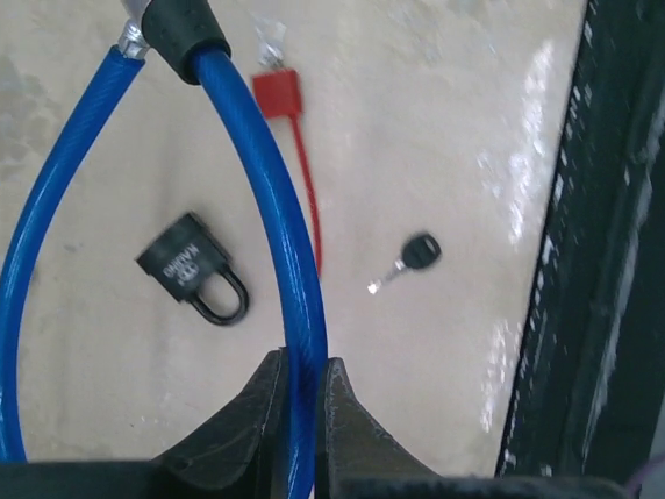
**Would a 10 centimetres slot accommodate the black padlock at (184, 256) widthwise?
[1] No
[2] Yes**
2

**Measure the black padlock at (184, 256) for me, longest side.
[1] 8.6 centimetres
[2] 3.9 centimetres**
1

